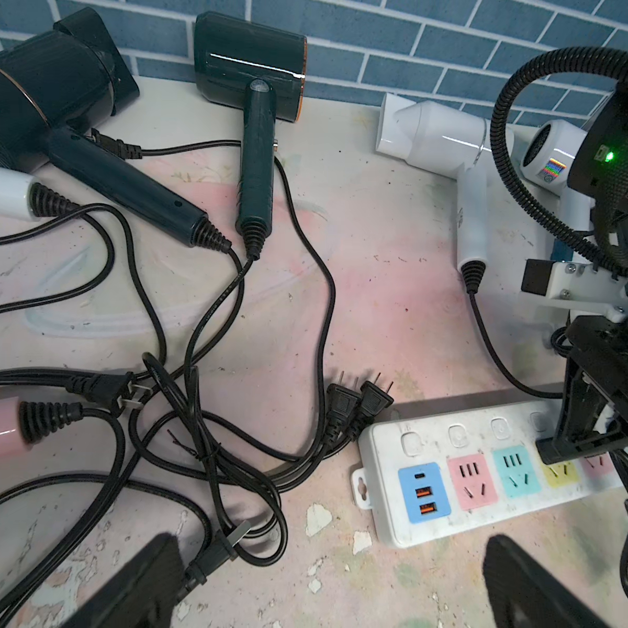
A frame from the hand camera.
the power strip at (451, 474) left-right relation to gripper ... right
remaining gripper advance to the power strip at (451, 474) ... 12 centimeters
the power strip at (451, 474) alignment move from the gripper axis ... right: 9 centimeters, down: 11 centimeters
